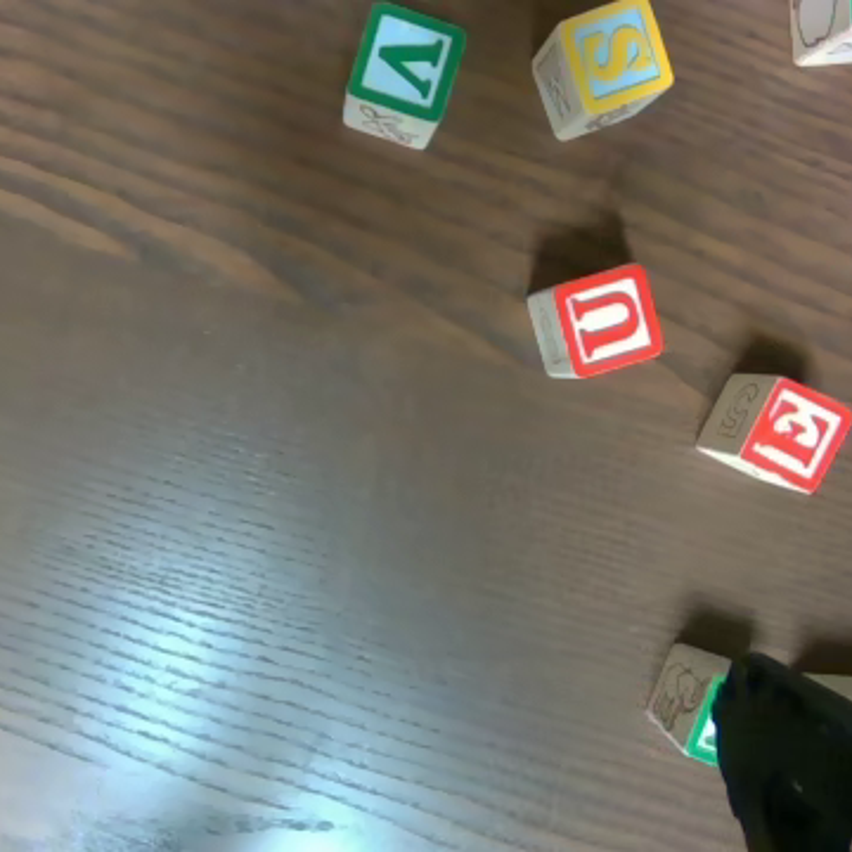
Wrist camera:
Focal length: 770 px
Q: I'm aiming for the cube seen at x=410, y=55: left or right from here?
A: For the cube seen at x=410, y=55, it's right.
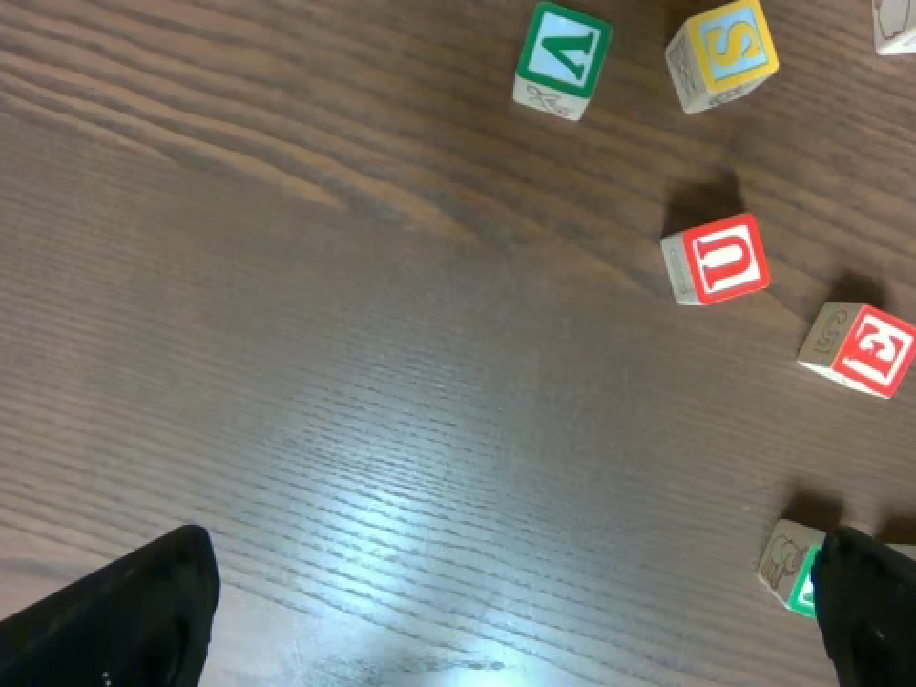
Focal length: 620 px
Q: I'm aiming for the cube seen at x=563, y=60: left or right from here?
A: For the cube seen at x=563, y=60, it's right.
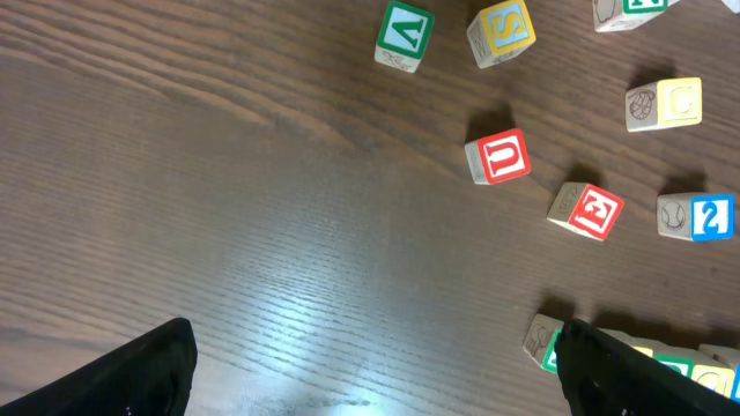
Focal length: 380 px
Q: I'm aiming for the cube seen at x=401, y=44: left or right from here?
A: For the cube seen at x=401, y=44, it's right.
